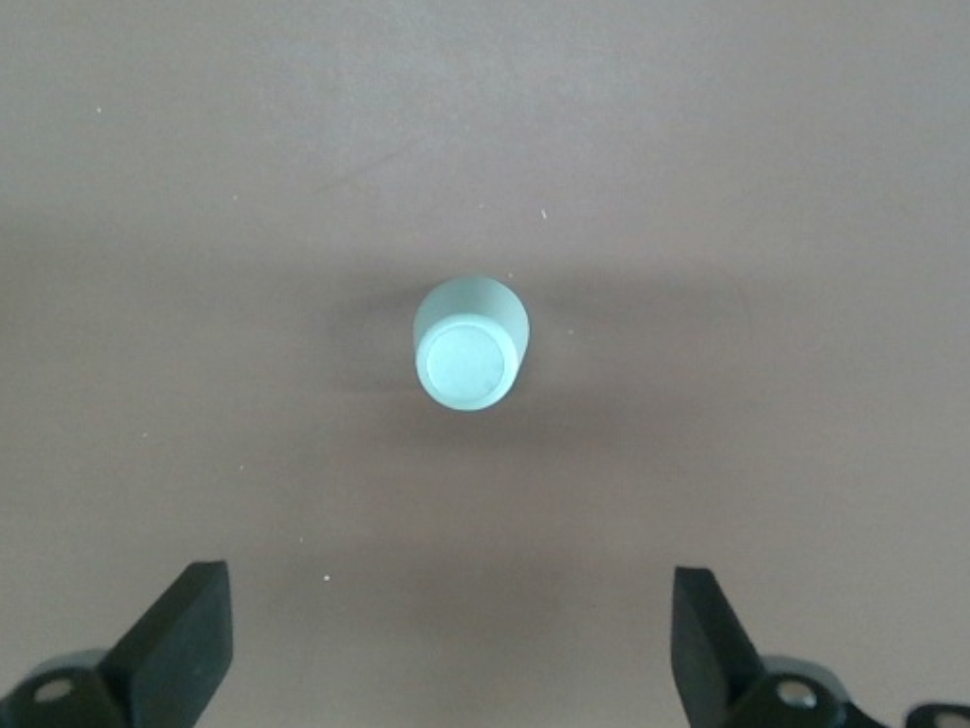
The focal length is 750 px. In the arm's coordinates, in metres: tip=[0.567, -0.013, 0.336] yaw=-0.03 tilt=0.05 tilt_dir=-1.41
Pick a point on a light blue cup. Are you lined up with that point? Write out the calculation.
Light blue cup: pixel (472, 327)
Going straight down, the gripper lands at: (480, 344)
Error right in the picture ≈ -0.004 m
Error up in the picture ≈ 0.010 m
Picture right, in the arm's axes = (cos(yaw), sin(yaw)) = (cos(-0.03), sin(-0.03)) = (1.000, -0.030)
Picture up, in the arm's axes = (-sin(yaw), cos(yaw)) = (0.030, 1.000)
Move = error right · picture right + error up · picture up = -0.004 · (1.000, -0.030) + 0.010 · (0.030, 1.000) = (-0.004, 0.010) m
New position = tip + move = (0.567, -0.013) + (-0.004, 0.010) = (0.563, -0.003) m
Distance to move = √((-0.004)² + 0.010²) = 0.011 m
Lined up (within 0.02 m)? 0.011 < 0.02, so yes
